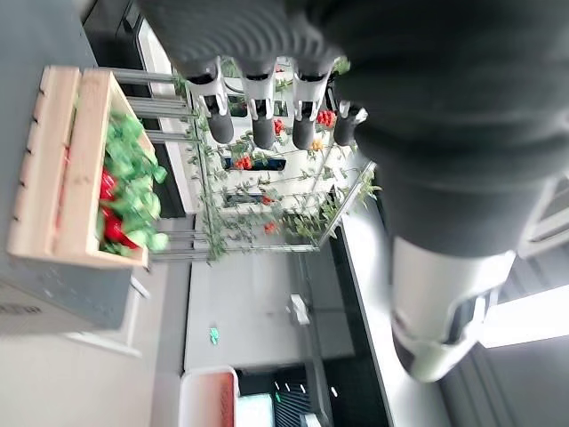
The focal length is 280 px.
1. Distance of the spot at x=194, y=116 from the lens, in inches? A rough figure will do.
About 54 inches.
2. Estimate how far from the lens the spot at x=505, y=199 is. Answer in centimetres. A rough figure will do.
About 7 centimetres.
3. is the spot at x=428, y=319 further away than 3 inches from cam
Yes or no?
Yes.
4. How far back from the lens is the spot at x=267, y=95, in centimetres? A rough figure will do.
About 18 centimetres.
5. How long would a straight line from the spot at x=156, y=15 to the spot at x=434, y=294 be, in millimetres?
About 123 millimetres.
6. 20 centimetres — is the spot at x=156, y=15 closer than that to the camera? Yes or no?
Yes.
